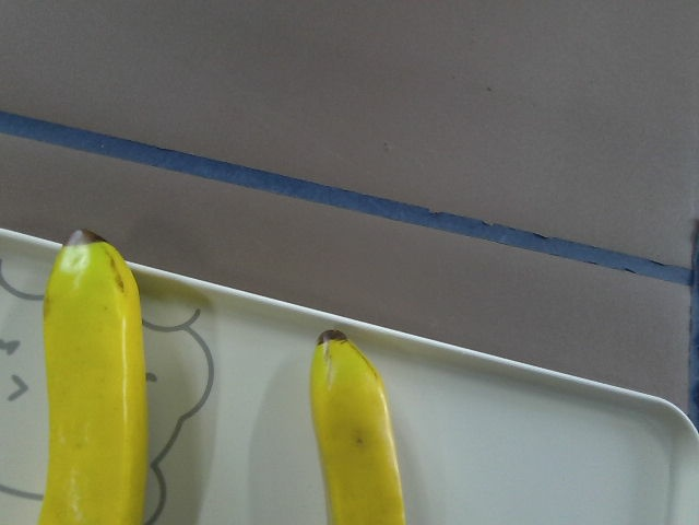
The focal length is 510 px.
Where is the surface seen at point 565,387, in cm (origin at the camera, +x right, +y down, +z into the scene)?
(10.8, 6.1, 25.5)

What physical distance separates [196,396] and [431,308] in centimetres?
11.8

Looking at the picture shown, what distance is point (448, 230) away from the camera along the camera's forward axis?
263mm

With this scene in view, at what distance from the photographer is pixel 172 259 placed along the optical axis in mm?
230

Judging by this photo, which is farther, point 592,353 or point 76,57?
point 592,353

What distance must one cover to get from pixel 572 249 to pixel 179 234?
0.20m

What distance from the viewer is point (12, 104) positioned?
22.7 cm

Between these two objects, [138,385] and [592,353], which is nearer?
[138,385]

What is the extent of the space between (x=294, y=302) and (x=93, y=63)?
147 millimetres

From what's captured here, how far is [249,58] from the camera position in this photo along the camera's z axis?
0.26 m

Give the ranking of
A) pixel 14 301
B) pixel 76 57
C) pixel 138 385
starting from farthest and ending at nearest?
pixel 76 57
pixel 14 301
pixel 138 385

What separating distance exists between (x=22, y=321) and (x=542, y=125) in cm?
27.6

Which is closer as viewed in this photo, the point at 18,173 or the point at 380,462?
the point at 380,462

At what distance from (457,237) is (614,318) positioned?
0.10m

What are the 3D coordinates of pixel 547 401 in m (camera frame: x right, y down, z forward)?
(0.099, 0.068, 0.255)

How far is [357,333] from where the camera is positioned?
9.36 inches

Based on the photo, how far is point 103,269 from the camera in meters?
0.19

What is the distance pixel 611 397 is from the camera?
10.18 inches

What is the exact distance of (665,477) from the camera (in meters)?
0.26

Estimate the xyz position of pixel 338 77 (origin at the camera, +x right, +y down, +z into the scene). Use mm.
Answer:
(-6, -98, 264)

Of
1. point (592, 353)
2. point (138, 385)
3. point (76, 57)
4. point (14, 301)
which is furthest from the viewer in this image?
point (592, 353)

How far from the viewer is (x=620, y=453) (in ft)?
0.85

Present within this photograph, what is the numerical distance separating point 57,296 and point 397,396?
14.9 cm
